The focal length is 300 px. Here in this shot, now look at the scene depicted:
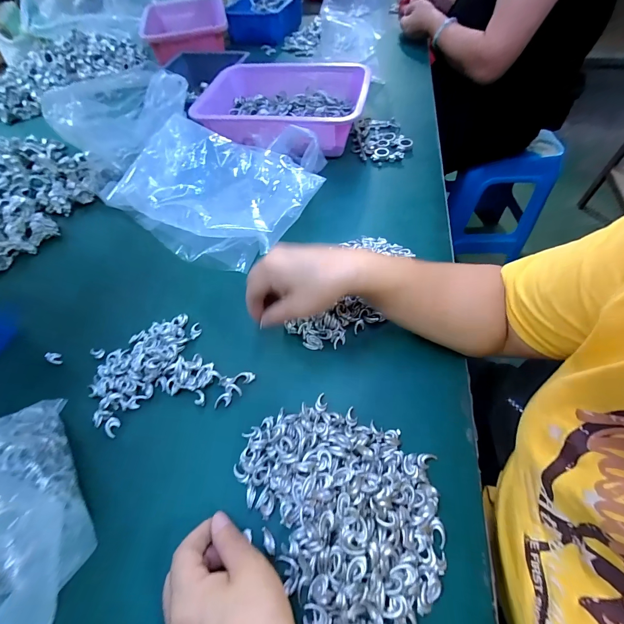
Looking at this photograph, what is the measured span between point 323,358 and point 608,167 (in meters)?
1.636

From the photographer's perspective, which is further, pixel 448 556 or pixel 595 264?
pixel 448 556

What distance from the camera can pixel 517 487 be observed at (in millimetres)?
243

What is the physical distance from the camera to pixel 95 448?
0.307 meters

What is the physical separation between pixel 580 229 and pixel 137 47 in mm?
1917

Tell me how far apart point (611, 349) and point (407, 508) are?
191 mm

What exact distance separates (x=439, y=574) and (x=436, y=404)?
138 mm

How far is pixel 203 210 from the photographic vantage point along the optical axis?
1.471 ft

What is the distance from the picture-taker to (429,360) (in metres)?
0.339

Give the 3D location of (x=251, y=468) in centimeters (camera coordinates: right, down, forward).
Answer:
(-5.6, 14.6, 28.4)

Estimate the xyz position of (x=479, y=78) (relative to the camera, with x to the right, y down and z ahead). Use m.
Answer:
(0.388, -0.539, 0.702)

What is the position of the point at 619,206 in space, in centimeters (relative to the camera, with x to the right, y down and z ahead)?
(131.6, -45.4, 130.2)

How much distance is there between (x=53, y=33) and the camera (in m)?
0.942

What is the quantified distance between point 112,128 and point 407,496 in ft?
2.160

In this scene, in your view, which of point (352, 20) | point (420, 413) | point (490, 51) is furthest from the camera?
point (352, 20)

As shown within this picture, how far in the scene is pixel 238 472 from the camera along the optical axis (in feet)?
0.933

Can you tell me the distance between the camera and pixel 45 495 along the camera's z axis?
24.7 centimetres

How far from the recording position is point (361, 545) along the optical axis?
0.236 meters

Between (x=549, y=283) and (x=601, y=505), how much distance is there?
150 mm

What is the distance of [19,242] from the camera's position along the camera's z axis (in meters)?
0.469

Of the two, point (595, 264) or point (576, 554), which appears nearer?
point (576, 554)

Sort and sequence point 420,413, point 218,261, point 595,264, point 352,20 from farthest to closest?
1. point 352,20
2. point 218,261
3. point 420,413
4. point 595,264

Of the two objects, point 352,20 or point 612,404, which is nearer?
point 612,404
